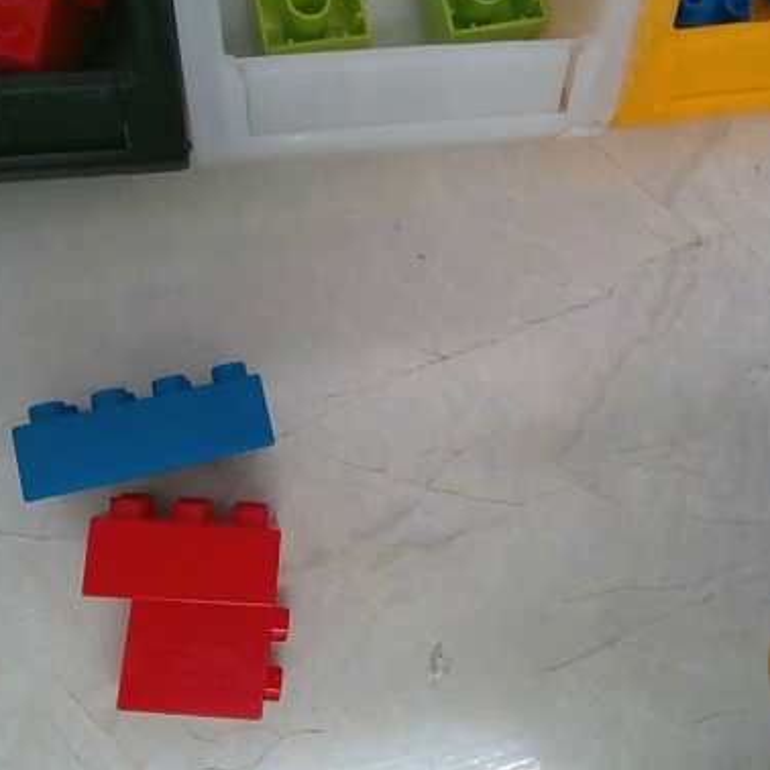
Is the width of the blue lego at (72,449) small enough for fingers that open to 0.91 centimeters?
1. Yes 2. No
Answer: 2.
If the robot picked up the long red lego at (188,557), would it need to carry it left or right to reach the blue lego at (72,449)?
1. left 2. right
Answer: 1.
Is the width of the long red lego at (188,557) shorter than 4.2 centimeters?
1. Yes 2. No
Answer: 1.
